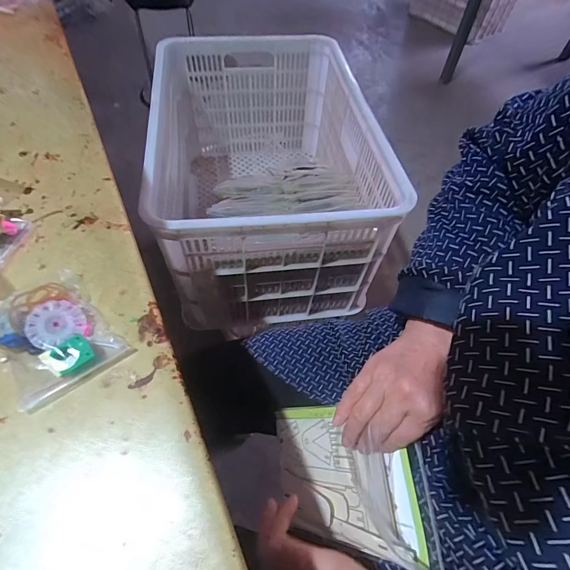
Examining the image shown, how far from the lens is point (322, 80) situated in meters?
0.901

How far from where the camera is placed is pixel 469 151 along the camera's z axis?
37.5 centimetres

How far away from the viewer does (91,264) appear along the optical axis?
0.327m

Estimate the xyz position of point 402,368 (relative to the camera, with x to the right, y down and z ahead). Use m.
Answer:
(0.105, 0.075, 0.313)

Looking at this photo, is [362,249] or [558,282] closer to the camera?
[558,282]

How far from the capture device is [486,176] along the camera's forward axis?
345mm

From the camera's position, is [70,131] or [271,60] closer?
[70,131]

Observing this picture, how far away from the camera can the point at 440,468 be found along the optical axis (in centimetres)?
31.1

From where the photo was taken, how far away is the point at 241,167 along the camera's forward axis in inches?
40.86

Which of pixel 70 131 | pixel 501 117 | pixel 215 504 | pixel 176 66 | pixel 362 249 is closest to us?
pixel 215 504

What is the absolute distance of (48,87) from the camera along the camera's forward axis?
486 millimetres

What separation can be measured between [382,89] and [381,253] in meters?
1.782

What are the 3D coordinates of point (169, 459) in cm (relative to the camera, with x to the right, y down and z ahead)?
(-8.0, 12.1, 24.2)

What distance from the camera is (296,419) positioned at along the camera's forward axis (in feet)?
1.495

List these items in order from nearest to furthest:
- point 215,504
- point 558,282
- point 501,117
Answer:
point 558,282
point 215,504
point 501,117

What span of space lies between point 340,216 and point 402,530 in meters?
0.383

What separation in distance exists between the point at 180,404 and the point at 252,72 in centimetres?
89.1

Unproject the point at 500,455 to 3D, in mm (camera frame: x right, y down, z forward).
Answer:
(116, 92, 187)

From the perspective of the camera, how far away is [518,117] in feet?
1.083

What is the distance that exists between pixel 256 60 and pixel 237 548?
0.977m

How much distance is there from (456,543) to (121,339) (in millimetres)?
323

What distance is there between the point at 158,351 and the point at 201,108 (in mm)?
849

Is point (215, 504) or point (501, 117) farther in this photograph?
point (501, 117)
